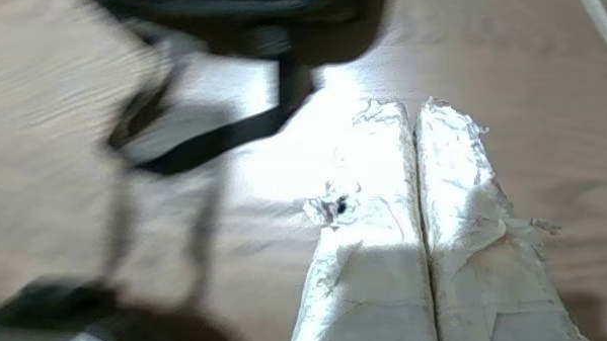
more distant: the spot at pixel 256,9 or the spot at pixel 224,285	The spot at pixel 224,285.
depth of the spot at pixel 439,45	0.676 metres.
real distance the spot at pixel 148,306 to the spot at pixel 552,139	0.459 metres.
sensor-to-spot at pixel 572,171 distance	0.644 metres.
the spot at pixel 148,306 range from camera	0.711 metres.
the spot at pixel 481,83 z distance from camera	0.666 metres.
